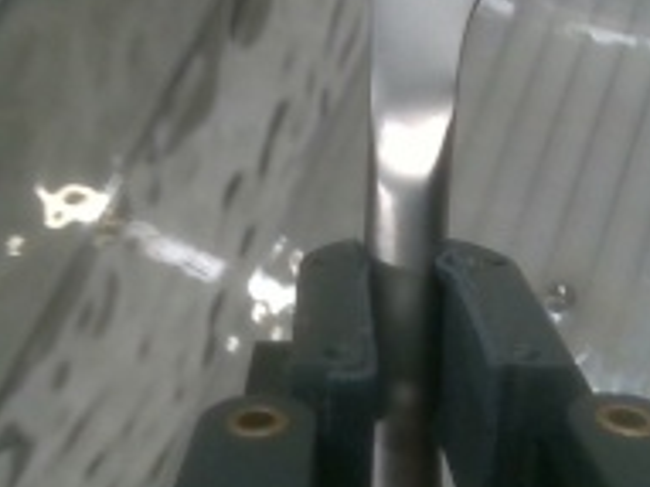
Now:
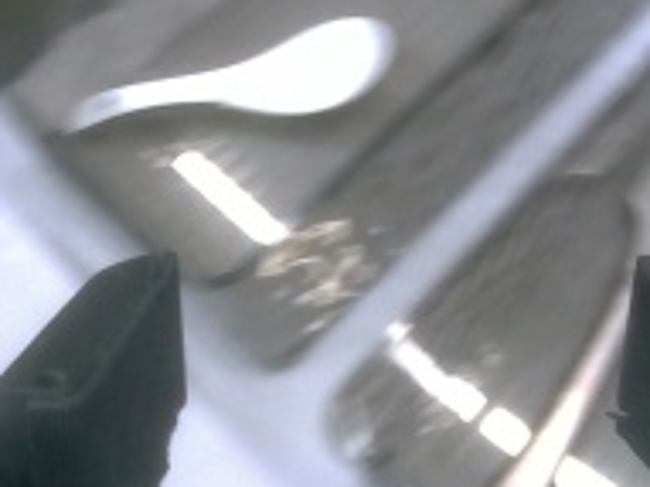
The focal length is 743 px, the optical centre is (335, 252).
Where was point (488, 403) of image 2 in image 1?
out of view
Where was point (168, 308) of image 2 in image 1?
on the gripper
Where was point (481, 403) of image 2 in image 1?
out of view
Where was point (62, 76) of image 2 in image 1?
out of view
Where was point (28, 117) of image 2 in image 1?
out of view
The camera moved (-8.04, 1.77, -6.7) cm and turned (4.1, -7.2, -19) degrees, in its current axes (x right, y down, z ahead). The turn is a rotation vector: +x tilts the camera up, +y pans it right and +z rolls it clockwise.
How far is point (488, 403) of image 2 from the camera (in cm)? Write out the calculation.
Match in image 1: out of view, so can't triangulate
Estimated depth ≈ 24.2 cm
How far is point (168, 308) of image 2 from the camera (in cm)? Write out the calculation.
Match in image 1: it moves with the camera, so can't triangulate
Estimated depth ≈ 9.0 cm
